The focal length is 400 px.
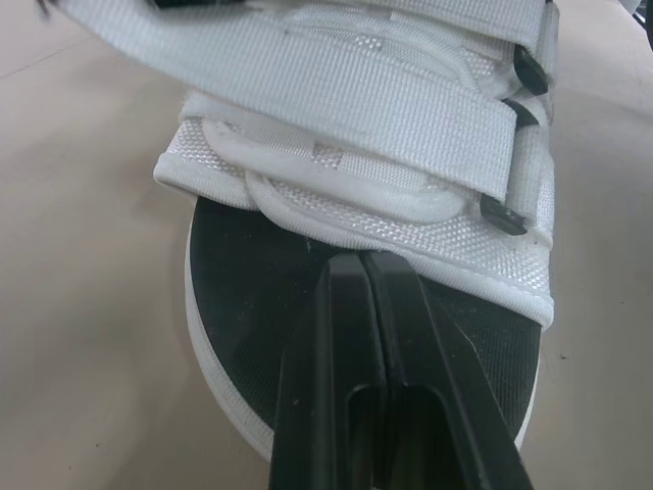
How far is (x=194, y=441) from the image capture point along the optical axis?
8.7cm

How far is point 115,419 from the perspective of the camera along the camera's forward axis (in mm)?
88

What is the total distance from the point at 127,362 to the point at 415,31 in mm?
108

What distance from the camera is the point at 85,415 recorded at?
0.290 feet

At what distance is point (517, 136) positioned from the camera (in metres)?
0.104

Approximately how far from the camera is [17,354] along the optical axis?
9.6 cm

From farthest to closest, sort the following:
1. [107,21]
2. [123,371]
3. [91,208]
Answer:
1. [91,208]
2. [123,371]
3. [107,21]

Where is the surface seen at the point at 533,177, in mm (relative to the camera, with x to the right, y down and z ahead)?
(51, -17, 99)

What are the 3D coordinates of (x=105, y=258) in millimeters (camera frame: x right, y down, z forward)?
(-65, 4, 118)

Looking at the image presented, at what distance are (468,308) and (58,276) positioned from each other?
11.1cm

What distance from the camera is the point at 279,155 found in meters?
0.095

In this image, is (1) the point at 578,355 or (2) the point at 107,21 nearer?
(2) the point at 107,21

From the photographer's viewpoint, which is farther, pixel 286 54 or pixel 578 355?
pixel 578 355

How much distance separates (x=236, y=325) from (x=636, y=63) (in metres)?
0.369

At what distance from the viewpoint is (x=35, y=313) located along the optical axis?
10.3cm

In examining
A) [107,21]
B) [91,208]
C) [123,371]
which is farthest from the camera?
[91,208]

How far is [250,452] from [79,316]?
58 mm

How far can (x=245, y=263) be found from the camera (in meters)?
0.102

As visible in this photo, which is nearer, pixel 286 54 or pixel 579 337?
pixel 286 54

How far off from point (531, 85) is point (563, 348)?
0.075 m

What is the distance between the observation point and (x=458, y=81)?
100mm

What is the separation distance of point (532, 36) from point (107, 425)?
140mm

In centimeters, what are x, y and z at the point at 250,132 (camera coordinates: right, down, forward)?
(-1.9, -2.7, 9.7)
